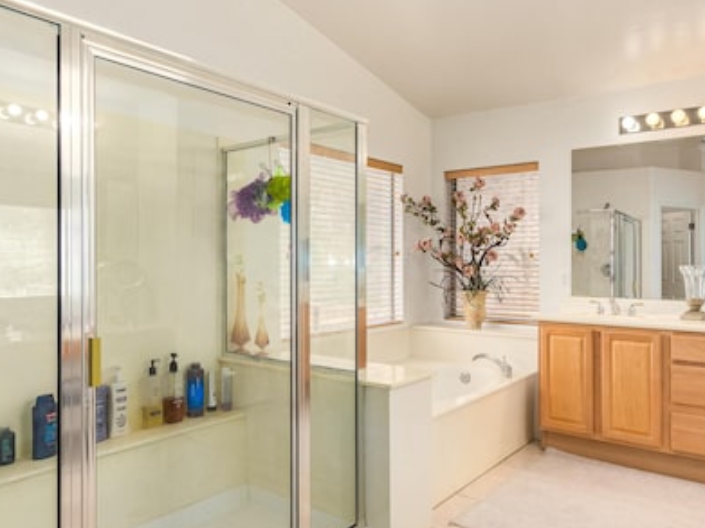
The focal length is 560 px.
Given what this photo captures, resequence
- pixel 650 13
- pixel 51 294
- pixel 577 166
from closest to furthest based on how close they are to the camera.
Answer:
pixel 51 294 < pixel 650 13 < pixel 577 166

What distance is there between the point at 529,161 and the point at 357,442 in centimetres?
257

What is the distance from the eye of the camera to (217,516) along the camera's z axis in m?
2.35

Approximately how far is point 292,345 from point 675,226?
2.63 meters

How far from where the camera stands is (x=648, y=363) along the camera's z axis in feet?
10.4

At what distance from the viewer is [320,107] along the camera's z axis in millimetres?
2406

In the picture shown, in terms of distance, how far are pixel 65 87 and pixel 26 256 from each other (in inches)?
20.3

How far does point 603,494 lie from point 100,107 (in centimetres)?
301

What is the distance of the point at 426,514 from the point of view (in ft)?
8.68

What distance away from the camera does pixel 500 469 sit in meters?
3.38

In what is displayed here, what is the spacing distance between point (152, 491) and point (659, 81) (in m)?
3.67

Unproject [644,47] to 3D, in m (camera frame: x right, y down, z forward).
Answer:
(1.73, -1.28, 3.12)

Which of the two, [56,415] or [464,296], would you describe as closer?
[56,415]

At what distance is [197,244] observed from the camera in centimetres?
247

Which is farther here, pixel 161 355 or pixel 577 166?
pixel 577 166

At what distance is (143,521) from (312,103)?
1728mm

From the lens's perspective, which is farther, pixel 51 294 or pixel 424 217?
pixel 424 217

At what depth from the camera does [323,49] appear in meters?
3.59

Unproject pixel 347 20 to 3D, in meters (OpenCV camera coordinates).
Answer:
(-0.02, -1.47, 3.39)

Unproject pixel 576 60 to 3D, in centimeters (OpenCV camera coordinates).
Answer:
(142, -129, 338)

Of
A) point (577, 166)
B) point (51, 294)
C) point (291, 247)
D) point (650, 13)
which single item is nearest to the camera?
point (51, 294)

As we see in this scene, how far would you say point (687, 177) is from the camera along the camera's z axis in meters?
3.39

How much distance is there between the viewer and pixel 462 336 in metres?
4.20
